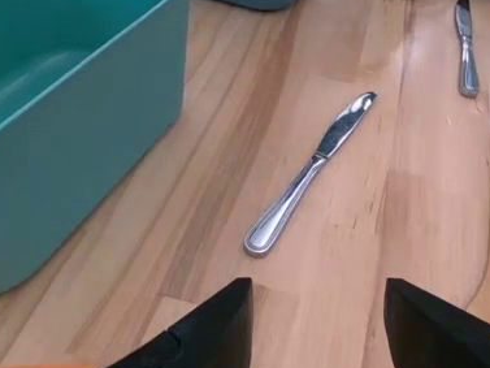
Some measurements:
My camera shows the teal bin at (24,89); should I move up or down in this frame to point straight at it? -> up
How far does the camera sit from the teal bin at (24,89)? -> 14.2 inches
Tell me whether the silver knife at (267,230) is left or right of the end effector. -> left
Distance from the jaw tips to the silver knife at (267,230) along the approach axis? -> 7.3 inches
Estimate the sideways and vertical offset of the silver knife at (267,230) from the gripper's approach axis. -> 0.9 inches left; 1.9 inches down
